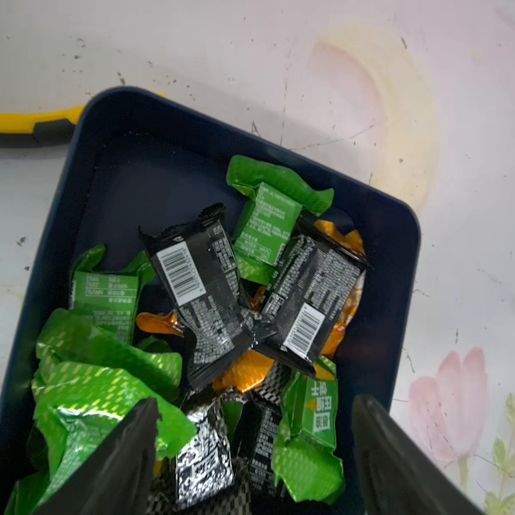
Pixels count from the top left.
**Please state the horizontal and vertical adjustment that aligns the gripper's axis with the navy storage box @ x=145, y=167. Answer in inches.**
Left: 2.6 inches, up: 2.0 inches

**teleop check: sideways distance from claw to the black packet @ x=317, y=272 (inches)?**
Right: 1.5 inches

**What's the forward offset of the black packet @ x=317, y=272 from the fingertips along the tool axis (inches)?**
3.4 inches

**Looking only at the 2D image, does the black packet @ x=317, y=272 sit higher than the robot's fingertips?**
Yes

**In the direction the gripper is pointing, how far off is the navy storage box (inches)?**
4.4 inches

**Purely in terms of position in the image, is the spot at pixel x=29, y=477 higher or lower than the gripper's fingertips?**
Lower

